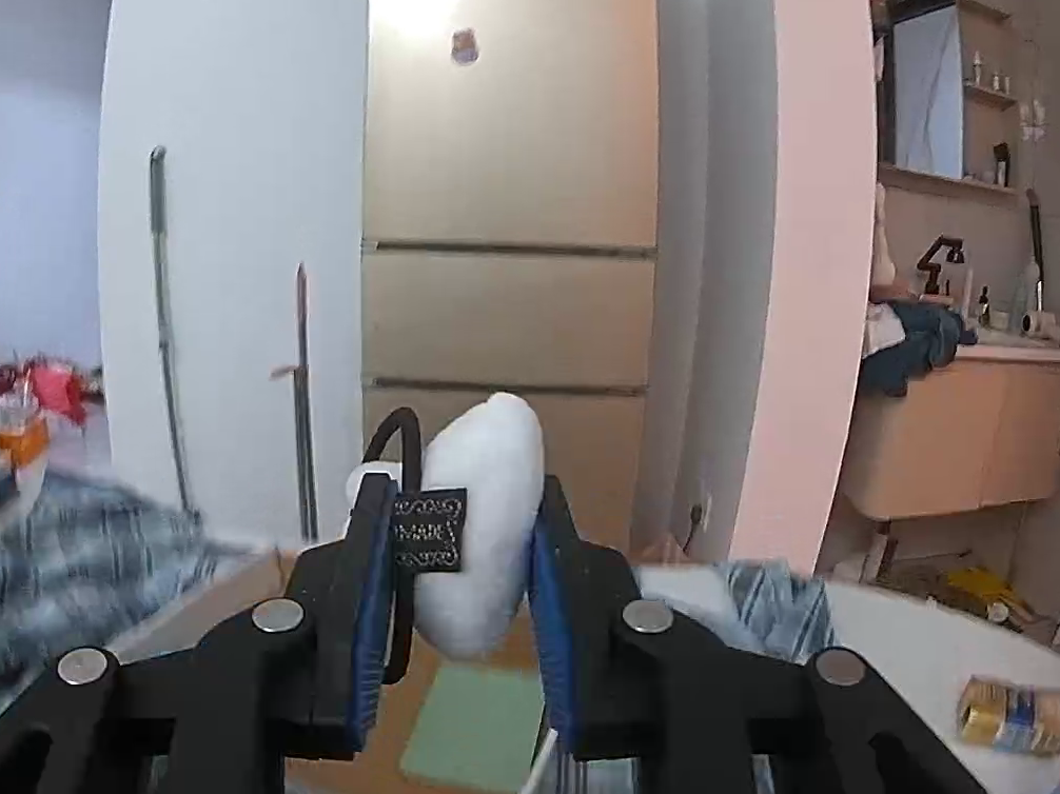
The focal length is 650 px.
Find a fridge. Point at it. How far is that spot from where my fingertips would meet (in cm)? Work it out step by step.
Where the fingertips would meet: pixel (456, 504), depth: about 12.9 cm
Fridge: pixel (509, 219), depth: about 110.3 cm
Forward = object depth - fingertip depth = 110.3 - 12.9 = 97.4 cm
Right of the fingertips: about 9.9 cm
Down from the fingertips: about -22.0 cm
Total distance = sqrt(forward^2 + right^2 + down^2) = sqrt(97.4^2 + 9.9^2 + (-22.0)^2) = 100.3 cm
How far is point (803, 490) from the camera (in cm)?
122.0
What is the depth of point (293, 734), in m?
0.065
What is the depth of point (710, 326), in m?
1.509
